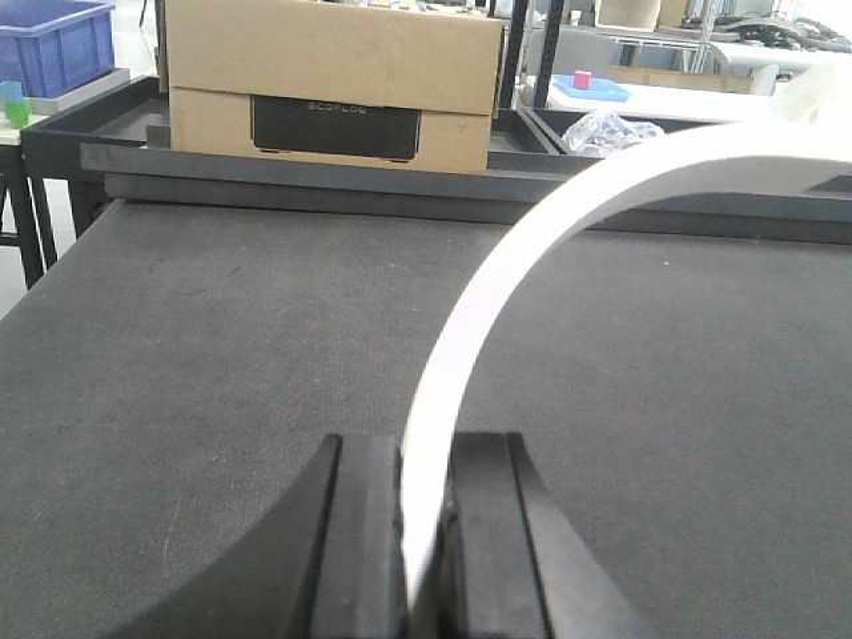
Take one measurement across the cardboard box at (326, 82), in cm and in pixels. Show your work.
Physical size ~ 44.8 cm
Edges: (169, 70), (494, 96)
Size in the image = sqrt((494 - 169)**2 + (96 - 70)**2) = 326 px
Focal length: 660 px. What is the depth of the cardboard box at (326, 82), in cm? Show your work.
Depth = focal length * physical size / size in the image = 660 * 44.8 / 326 = 90.7 cm
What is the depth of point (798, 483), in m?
0.561
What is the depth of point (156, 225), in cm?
91.0
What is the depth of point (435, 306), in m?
0.775
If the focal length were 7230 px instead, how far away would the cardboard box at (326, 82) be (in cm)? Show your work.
Depth = focal length * physical size / size in the image = 7230 * 44.8 / 326 = 993.6 cm
